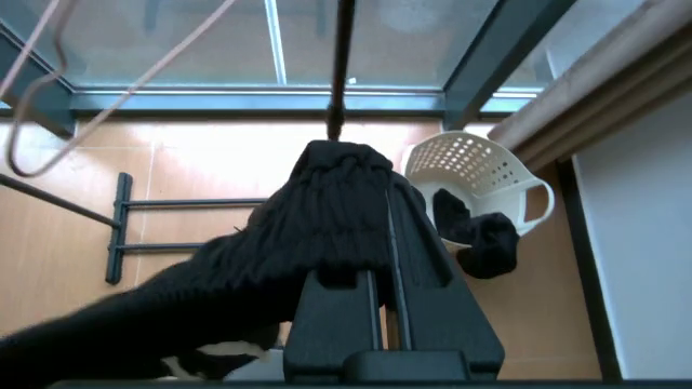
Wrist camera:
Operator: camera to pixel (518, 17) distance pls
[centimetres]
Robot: approximately 91.1cm
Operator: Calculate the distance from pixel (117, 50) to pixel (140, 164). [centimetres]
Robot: approximately 39.2cm
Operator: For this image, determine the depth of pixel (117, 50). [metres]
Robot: approximately 1.108m
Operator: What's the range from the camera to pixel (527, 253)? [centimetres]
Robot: approximately 135.2cm
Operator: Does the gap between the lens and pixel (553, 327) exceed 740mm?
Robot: yes
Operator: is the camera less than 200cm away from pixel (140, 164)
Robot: yes
